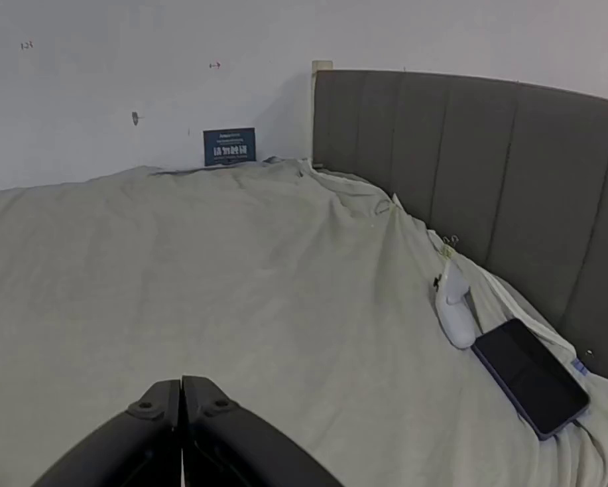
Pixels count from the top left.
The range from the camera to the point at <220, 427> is 3.0 inches.
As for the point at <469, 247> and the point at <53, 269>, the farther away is the point at <469, 247>.
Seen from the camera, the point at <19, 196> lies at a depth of 32.6 inches.
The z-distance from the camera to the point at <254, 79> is 45.9 inches.
